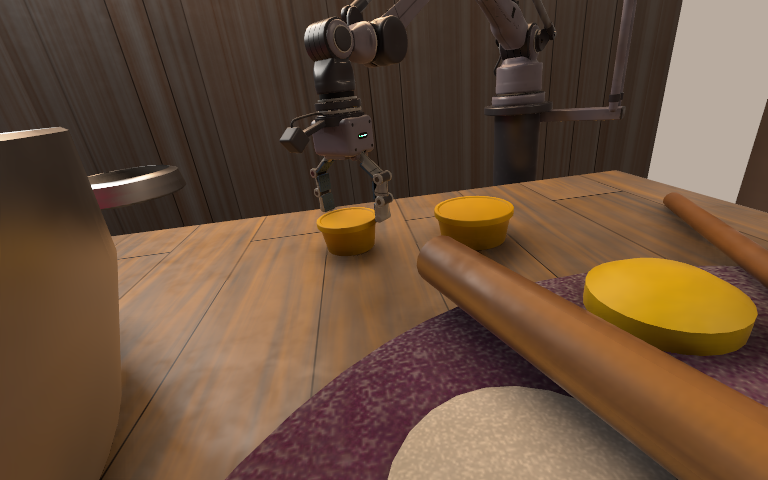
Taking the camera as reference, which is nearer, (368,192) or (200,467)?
(200,467)

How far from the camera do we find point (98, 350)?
0.217 metres

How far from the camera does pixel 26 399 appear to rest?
15.0 centimetres

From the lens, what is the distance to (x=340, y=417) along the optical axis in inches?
9.53

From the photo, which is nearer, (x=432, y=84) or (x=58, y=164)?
(x=58, y=164)

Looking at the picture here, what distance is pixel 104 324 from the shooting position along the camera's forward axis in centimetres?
22.6

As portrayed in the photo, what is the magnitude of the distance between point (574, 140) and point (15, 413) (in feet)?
6.666

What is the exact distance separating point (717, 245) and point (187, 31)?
5.777 ft

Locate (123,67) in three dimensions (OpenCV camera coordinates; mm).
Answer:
(-1066, -706, 1430)

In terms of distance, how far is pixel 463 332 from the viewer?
12.21 inches

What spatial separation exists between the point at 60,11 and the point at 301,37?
0.904 meters

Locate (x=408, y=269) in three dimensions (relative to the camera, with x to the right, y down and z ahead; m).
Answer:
(0.033, 0.039, 0.467)

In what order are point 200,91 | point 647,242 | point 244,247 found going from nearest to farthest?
point 647,242 → point 244,247 → point 200,91

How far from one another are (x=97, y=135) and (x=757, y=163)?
3.375 meters

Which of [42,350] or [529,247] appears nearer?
[42,350]

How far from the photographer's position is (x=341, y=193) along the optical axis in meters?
1.728

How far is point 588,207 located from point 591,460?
1.677 ft

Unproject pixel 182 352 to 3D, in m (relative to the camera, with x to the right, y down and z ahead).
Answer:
(-0.205, 0.114, 0.355)

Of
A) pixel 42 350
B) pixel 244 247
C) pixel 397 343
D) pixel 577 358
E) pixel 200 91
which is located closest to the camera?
pixel 42 350

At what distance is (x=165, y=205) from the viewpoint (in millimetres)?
1660

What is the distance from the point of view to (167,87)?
4.834ft

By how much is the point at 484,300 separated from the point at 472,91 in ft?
5.117

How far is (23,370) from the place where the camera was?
0.149 meters
